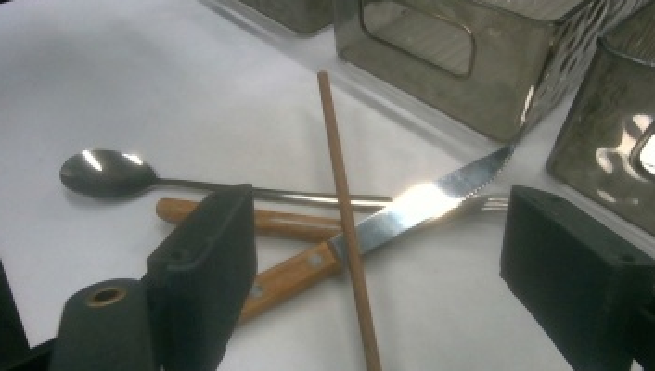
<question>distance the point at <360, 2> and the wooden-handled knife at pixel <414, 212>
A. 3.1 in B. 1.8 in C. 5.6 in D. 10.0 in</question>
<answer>C. 5.6 in</answer>
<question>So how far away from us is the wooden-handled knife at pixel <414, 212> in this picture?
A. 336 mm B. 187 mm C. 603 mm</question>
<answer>B. 187 mm</answer>
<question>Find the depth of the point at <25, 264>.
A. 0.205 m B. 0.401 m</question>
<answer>A. 0.205 m</answer>
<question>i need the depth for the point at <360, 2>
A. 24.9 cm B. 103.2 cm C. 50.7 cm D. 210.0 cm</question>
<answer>A. 24.9 cm</answer>
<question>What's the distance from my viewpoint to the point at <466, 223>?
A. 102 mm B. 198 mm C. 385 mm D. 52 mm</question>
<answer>B. 198 mm</answer>
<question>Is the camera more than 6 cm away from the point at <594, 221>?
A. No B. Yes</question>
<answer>B. Yes</answer>
